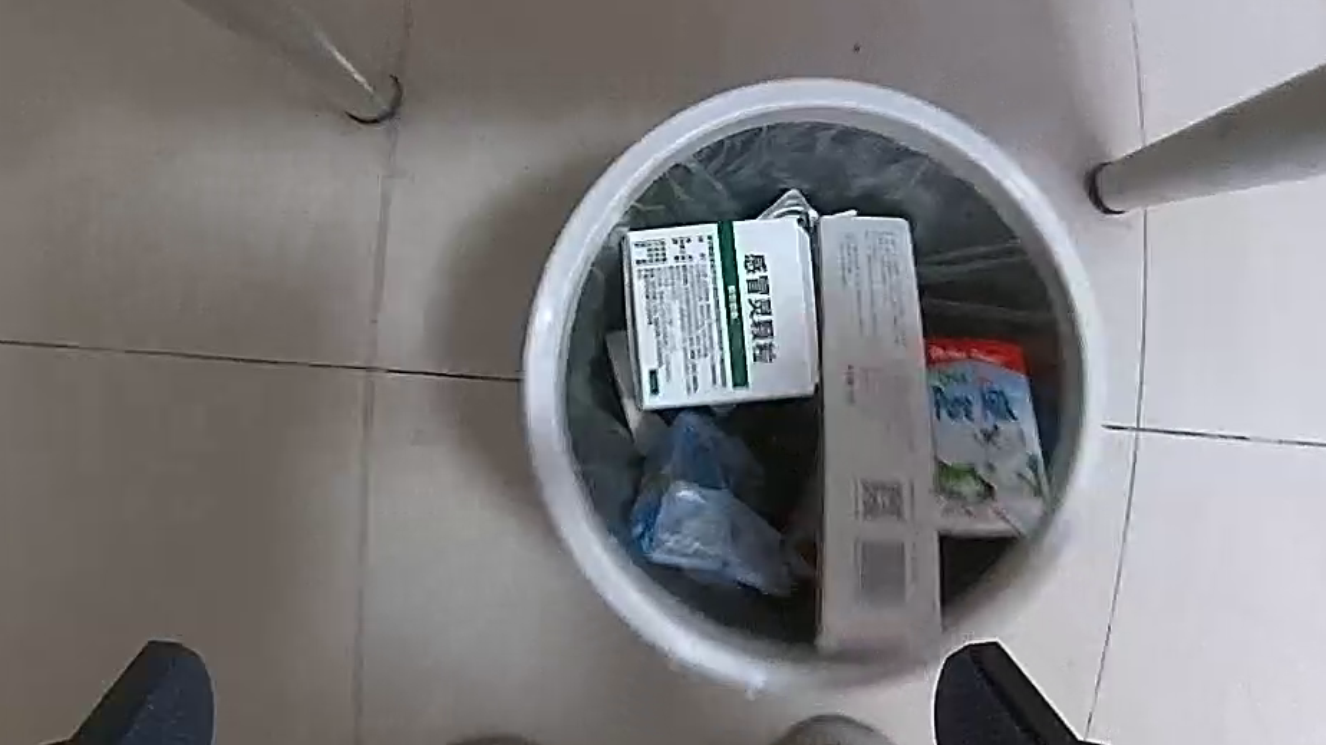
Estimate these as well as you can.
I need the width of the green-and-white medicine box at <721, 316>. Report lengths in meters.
0.082m

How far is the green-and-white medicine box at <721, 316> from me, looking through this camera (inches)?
14.5in

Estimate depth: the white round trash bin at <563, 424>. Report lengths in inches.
13.5in

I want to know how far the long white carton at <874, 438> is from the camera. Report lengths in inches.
14.1in

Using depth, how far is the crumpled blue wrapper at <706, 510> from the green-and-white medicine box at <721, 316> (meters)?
0.085m

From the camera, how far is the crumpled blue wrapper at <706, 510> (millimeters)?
385mm

